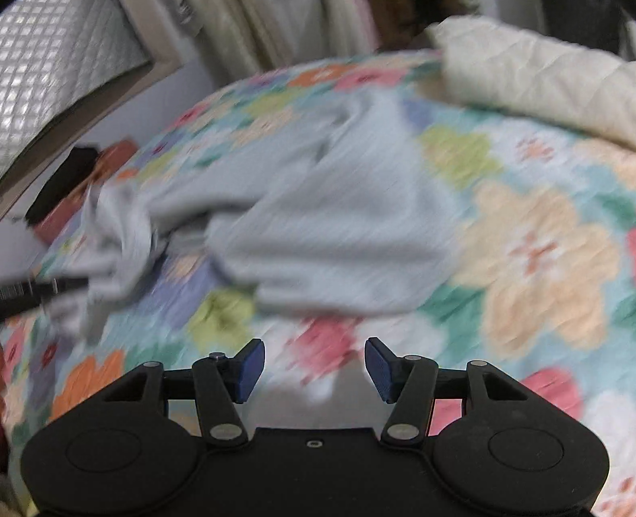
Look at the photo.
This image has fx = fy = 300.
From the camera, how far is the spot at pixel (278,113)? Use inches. 20.8 inches.
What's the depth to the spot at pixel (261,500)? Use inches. 1.5 inches.
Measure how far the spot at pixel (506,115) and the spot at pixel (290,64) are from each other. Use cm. 130.6 centimeters.
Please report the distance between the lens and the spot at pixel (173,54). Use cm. 107.8 centimeters.
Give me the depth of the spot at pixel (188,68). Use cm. 117.2 centimeters.
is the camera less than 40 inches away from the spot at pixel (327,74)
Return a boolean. True
